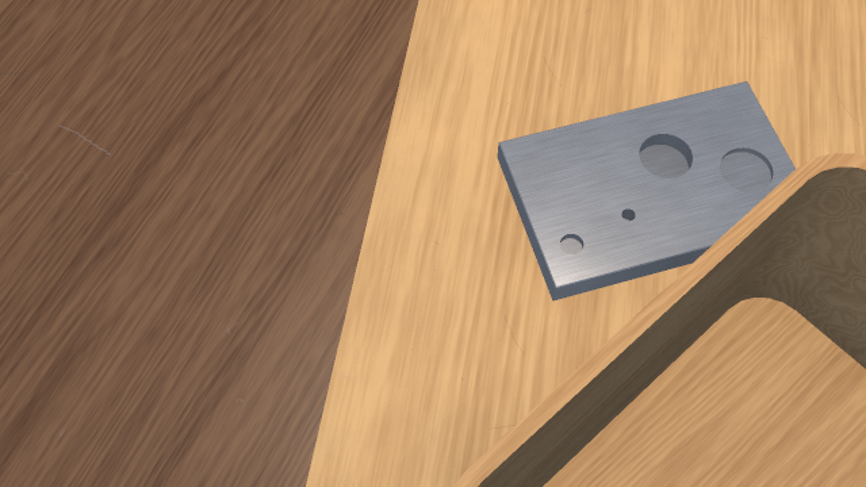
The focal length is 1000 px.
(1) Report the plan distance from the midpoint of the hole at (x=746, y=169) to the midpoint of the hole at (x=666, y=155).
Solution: 3.9 cm
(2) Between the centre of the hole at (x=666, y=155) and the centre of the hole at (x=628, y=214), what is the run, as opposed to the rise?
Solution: 3.9 cm
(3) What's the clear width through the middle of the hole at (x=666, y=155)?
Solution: 2.6 cm
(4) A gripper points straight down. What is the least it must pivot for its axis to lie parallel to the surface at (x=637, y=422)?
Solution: 90°
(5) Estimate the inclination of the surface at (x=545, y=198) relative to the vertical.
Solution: 90°
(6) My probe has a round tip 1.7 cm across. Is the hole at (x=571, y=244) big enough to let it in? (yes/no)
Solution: no
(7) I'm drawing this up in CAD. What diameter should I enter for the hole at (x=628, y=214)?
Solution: 0.7 cm
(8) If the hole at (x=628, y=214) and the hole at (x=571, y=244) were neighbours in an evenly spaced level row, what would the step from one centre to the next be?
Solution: 3.2 cm
